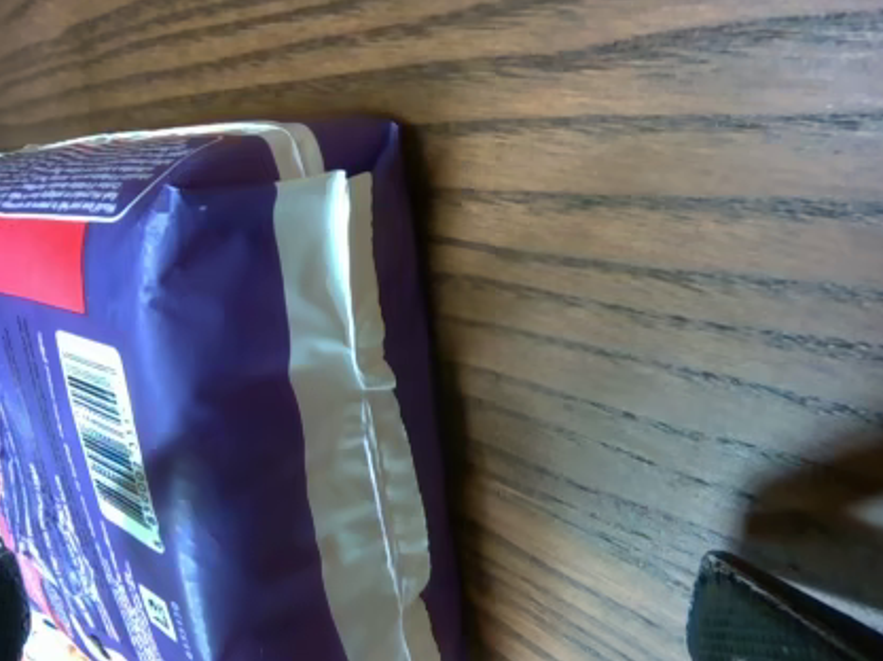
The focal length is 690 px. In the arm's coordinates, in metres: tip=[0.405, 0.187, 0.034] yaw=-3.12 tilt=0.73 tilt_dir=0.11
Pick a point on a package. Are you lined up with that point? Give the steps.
Package: at (178, 340)
Where the gripper would land, going straight down: (510, 450)
Offset right in the image ≈ -0.023 m
Offset up in the image ≈ 0.034 m
Image right, in the arm's axes = (cos(yaw), sin(yaw)) = (cos(-3.12), sin(-3.12)) = (-1.000, -0.022)
Image up, in the arm's axes = (-sin(yaw), cos(yaw)) = (0.022, -1.000)
Move = offset right · image right + offset up · image up = -0.023 · (-1.000, -0.022) + 0.034 · (0.022, -1.000) = (0.024, -0.033) m
Goal = tip + move = (0.405, 0.187) + (0.024, -0.033) = (0.429, 0.154) m
Length of the move = √(0.024² + (-0.033)²) = 0.041 m
Lined up (within 0.02 m)? 0.041 ≥ 0.02, so no
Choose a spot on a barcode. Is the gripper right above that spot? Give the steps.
Barcode: at (94, 371)
Where the gripper would land, going straight down: (510, 450)
Offset right in the image ≈ -0.040 m
Offset up in the image ≈ 0.024 m
Image right, in the arm's axes = (cos(yaw), sin(yaw)) = (cos(-3.12), sin(-3.12)) = (-1.000, -0.022)
Image up, in the arm's axes = (-sin(yaw), cos(yaw)) = (0.022, -1.000)
Move = offset right · image right + offset up · image up = -0.040 · (-1.000, -0.022) + 0.024 · (0.022, -1.000) = (0.041, -0.023) m
Goal = tip + move = (0.405, 0.187) + (0.041, -0.023) = (0.446, 0.164) m
Length of the move = √(0.041² + (-0.023)²) = 0.047 m
Lined up (within 0.02 m)? 0.047 ≥ 0.02, so no
